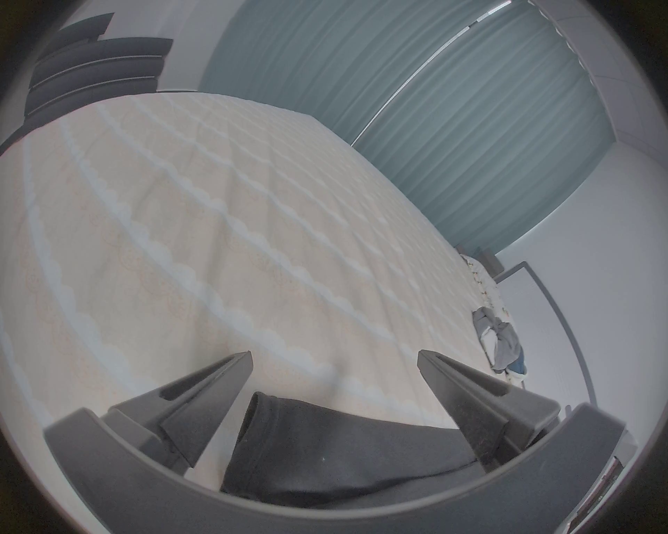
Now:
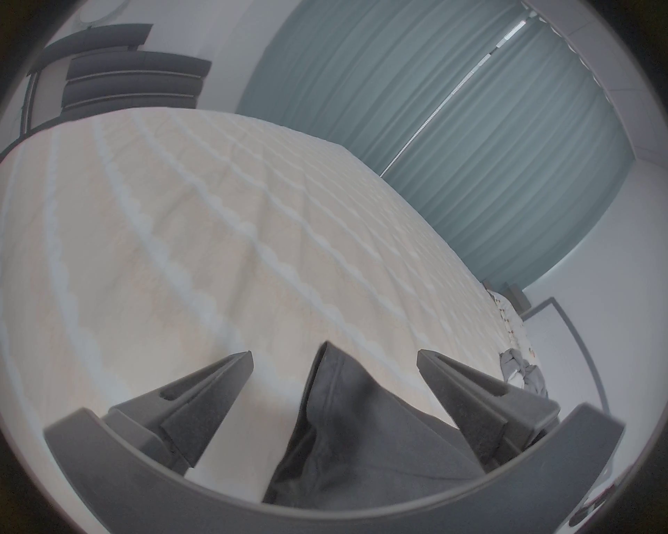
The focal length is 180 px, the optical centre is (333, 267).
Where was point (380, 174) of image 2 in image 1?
[351, 143]
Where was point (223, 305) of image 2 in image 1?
[202, 273]
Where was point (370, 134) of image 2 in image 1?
[340, 103]
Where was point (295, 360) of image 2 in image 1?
[269, 314]
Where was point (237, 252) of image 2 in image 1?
[210, 226]
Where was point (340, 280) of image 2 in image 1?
[307, 245]
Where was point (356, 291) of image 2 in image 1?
[324, 254]
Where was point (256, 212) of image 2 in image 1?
[224, 189]
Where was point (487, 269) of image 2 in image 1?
[460, 235]
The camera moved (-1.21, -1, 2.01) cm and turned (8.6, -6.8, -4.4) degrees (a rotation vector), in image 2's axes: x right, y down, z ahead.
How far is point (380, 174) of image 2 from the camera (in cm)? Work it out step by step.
In image 1: (351, 143)
Lens distortion: too large to triangulate
Estimated depth ≈ 134.1 cm
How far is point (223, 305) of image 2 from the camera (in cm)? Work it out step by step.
In image 1: (202, 273)
Lens distortion: too large to triangulate
Estimated depth ≈ 11.2 cm
